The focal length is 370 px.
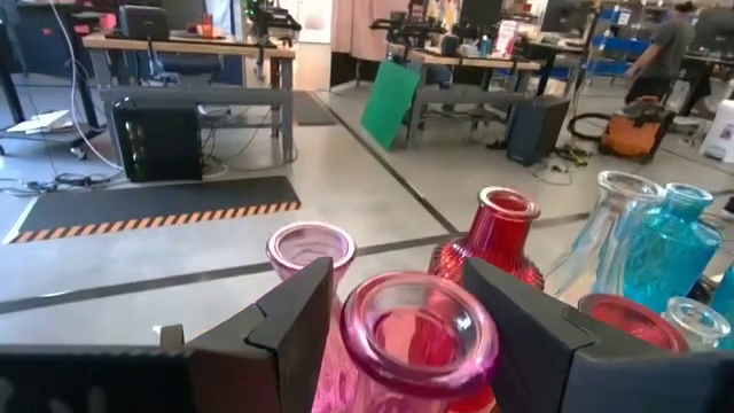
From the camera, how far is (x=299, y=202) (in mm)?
2438

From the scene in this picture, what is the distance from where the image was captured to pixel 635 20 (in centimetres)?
478.1

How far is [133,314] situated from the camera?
1485 mm

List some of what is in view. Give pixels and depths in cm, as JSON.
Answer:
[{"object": "pink vase", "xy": [415, 333], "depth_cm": 8.8}]

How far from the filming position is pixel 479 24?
365.1cm

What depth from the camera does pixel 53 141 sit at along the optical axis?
2.717 m

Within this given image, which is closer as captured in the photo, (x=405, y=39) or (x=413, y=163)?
(x=413, y=163)

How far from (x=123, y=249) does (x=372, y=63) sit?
4.227m

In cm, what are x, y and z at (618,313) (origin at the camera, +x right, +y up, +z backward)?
(9.8, -4.1, -14.4)

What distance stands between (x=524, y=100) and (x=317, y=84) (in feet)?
9.781

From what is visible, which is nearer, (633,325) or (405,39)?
(633,325)

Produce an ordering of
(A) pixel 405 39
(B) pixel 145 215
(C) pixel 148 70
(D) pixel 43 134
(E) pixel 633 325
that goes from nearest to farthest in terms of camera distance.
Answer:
(E) pixel 633 325
(B) pixel 145 215
(D) pixel 43 134
(C) pixel 148 70
(A) pixel 405 39

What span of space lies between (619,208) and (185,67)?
12.800 feet

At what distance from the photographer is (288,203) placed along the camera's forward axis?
7.890 feet

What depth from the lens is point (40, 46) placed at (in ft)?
11.342

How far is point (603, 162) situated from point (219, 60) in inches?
155.00

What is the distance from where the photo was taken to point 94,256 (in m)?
1.767

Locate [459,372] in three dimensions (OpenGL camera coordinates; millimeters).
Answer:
(18, -32, -73)
